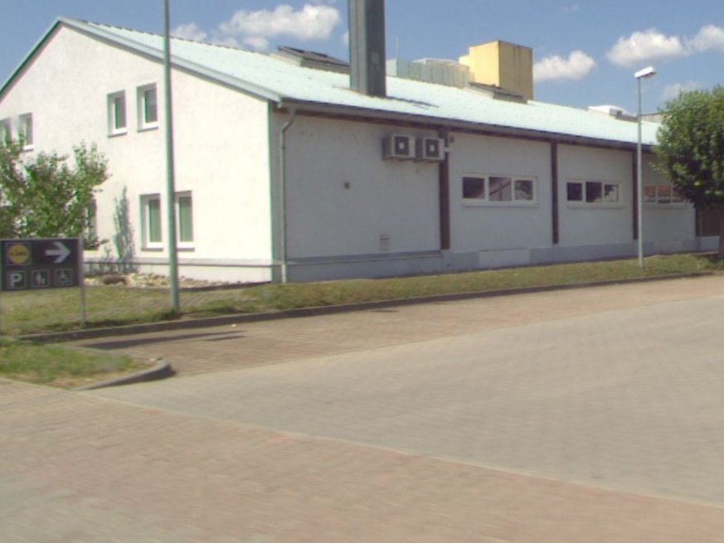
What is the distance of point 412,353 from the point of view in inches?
378

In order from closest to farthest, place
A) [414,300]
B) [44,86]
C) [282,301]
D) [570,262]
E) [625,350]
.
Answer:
[625,350] < [282,301] < [414,300] < [570,262] < [44,86]

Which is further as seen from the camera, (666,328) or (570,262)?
(570,262)

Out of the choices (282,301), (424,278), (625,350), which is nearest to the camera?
(625,350)

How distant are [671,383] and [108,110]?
796 inches

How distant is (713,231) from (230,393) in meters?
30.0

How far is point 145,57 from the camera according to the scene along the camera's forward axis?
22.4 m

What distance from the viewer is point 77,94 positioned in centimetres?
2549

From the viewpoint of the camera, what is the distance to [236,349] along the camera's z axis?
1057cm

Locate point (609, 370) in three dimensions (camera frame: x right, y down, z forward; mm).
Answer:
(2445, 957, 7822)

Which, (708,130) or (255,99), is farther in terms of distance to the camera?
(708,130)

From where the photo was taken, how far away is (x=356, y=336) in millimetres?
11627

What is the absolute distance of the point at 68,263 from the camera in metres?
12.7

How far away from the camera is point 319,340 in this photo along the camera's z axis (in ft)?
37.5

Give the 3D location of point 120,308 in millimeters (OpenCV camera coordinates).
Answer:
(-3856, 573, 14398)

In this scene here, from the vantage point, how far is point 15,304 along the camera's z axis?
15.7 metres

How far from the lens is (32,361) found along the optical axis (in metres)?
9.16

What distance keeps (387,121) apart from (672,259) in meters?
12.1

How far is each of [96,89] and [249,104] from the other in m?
7.55

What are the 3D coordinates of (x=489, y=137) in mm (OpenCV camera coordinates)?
(3666, -3723, 23077)

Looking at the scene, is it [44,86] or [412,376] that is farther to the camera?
[44,86]

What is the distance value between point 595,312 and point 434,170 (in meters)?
8.76

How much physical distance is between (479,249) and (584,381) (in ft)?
51.5
